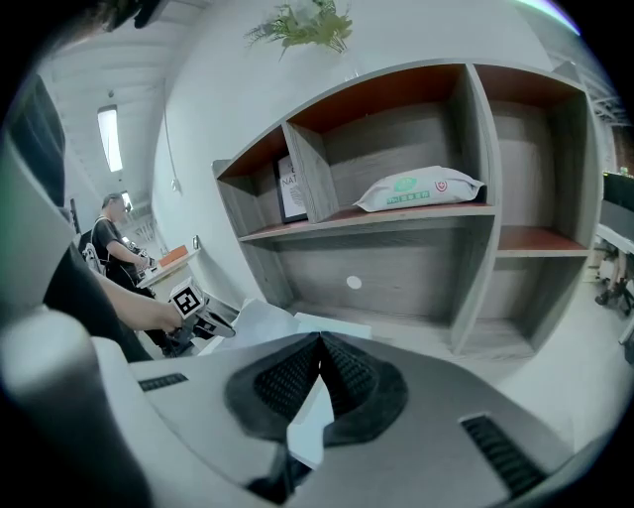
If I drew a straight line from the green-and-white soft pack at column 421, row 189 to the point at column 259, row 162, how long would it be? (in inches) 16.9
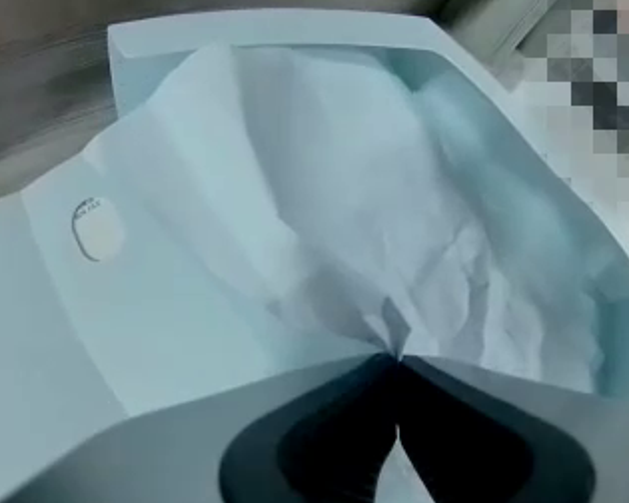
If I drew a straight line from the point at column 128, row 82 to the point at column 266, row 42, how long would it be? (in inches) 2.5
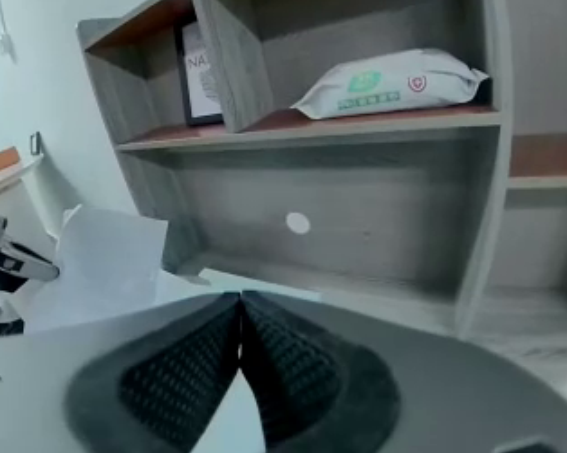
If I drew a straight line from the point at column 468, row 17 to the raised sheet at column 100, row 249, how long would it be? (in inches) 24.9
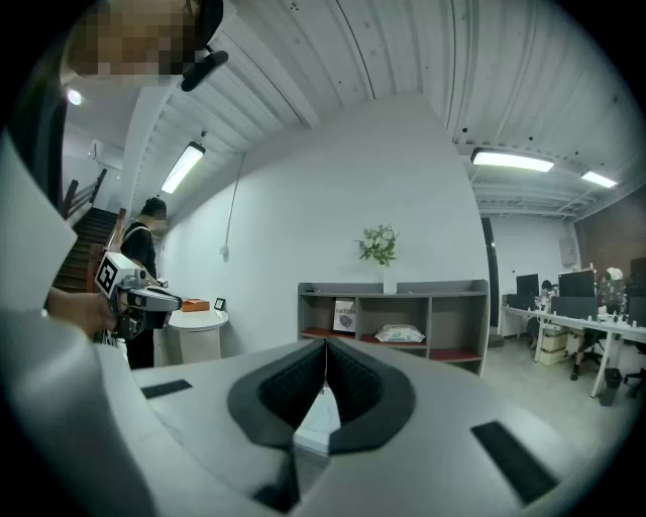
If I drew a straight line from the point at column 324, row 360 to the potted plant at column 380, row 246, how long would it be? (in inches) 23.3
